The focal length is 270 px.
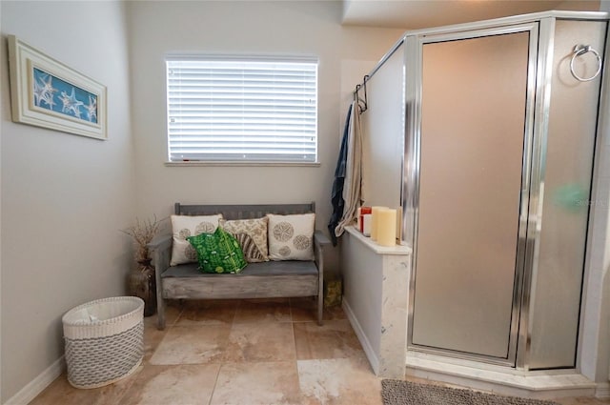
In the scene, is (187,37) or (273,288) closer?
(273,288)

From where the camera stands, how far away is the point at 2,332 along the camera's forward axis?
1.23 m

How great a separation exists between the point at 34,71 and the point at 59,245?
95 cm

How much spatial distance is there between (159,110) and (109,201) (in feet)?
3.02

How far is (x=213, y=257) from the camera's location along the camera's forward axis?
6.42ft

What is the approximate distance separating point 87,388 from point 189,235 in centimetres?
106

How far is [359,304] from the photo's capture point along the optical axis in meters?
1.91

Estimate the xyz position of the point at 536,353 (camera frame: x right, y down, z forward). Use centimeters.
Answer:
(126, 82, 145)

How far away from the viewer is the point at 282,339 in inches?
73.5

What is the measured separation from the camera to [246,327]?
203 centimetres

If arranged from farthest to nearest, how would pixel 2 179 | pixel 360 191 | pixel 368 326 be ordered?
pixel 360 191
pixel 368 326
pixel 2 179

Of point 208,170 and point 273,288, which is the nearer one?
point 273,288

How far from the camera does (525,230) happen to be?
1.39 meters

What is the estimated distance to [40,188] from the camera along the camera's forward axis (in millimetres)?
1435

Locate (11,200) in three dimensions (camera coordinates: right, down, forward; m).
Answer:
(-1.42, -0.01, 1.29)

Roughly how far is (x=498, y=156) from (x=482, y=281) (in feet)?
2.26

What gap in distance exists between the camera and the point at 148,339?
186cm

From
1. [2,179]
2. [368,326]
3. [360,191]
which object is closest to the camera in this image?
[2,179]

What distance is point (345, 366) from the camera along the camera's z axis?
159cm

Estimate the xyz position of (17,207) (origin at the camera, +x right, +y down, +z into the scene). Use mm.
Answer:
(-1421, 24, 1311)

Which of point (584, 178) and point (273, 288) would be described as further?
point (273, 288)

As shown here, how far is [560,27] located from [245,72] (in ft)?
7.02

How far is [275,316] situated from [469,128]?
75.1 inches
